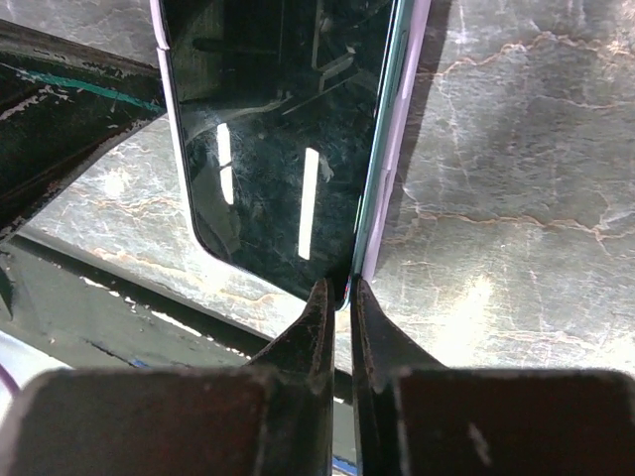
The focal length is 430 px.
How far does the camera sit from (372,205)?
12.9cm

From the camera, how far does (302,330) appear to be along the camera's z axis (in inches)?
3.84

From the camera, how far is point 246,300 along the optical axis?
20.5 centimetres

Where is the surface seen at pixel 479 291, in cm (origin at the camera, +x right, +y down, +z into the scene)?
(5.7, 1.9, 14.5)

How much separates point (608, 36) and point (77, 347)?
34.2cm

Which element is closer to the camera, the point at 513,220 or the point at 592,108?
the point at 592,108

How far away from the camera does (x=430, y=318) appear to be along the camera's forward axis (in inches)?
6.38

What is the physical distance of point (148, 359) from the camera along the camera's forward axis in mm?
280

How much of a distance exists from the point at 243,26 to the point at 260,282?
4.22 inches

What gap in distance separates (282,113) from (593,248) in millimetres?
100

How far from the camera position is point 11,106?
0.117 metres

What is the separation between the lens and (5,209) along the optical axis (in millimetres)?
122

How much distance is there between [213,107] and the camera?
5.40 inches

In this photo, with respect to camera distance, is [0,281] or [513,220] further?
[0,281]

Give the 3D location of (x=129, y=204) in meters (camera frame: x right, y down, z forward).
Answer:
(-0.085, -0.015, 0.201)

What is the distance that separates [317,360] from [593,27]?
0.095 meters
